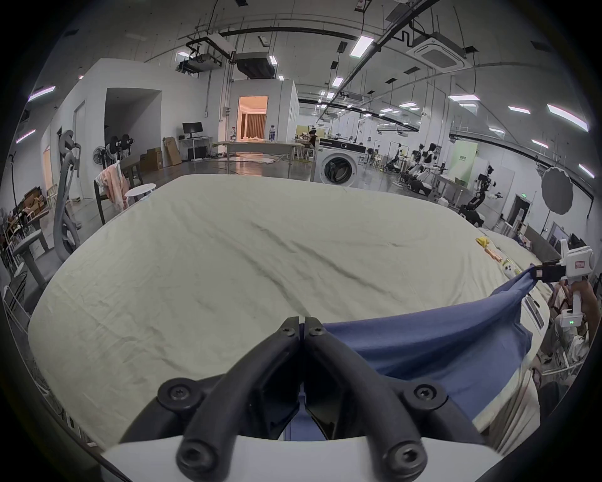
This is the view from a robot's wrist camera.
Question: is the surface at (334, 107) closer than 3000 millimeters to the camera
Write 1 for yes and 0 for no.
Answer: 0

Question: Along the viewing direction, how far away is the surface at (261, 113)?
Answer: 564.9 centimeters.

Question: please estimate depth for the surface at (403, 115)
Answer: 594.4 centimeters.

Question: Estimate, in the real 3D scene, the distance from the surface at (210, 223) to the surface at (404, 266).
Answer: 53.6 centimeters.

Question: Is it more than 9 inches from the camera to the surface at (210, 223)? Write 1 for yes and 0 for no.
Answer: 1

